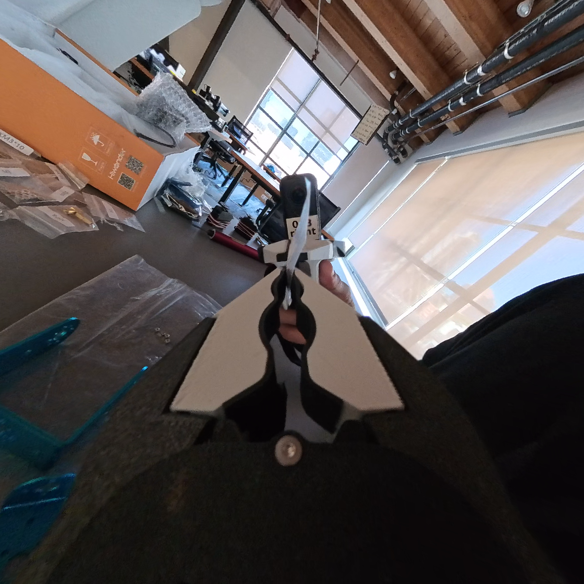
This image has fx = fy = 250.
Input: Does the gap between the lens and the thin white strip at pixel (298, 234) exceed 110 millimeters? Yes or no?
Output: yes
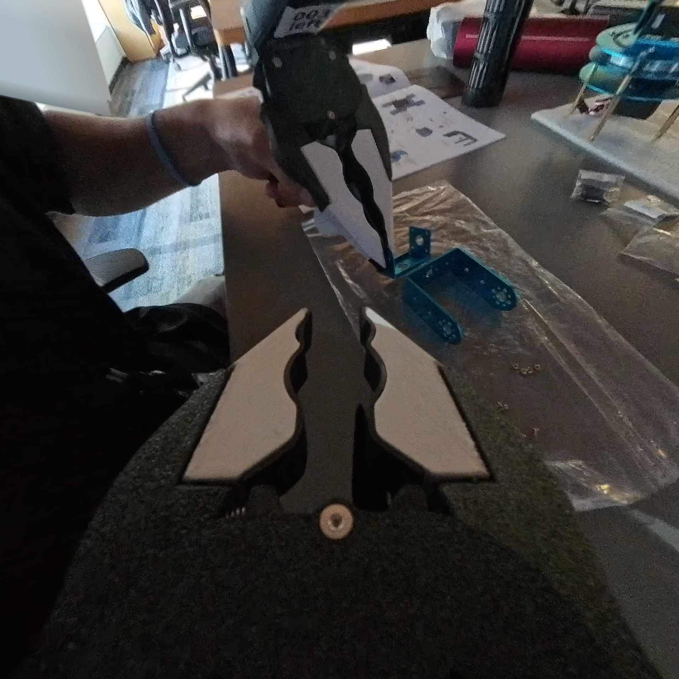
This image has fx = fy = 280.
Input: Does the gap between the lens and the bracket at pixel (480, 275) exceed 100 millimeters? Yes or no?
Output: yes
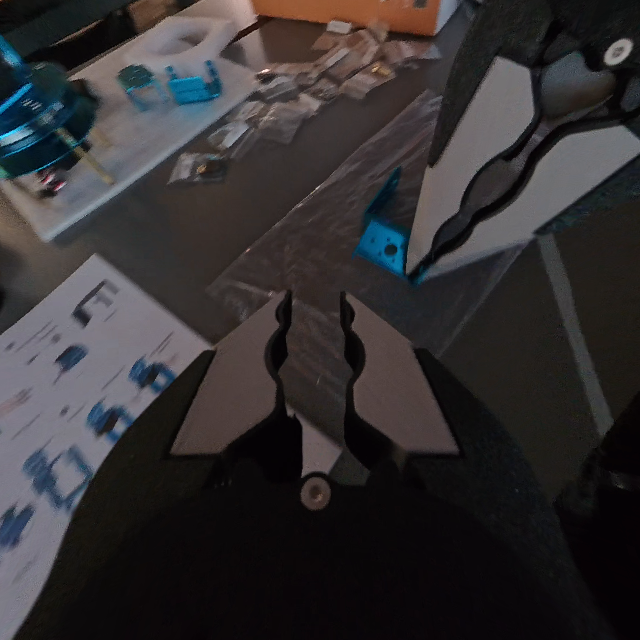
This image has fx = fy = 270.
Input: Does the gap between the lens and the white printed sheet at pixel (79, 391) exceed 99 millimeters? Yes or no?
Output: yes
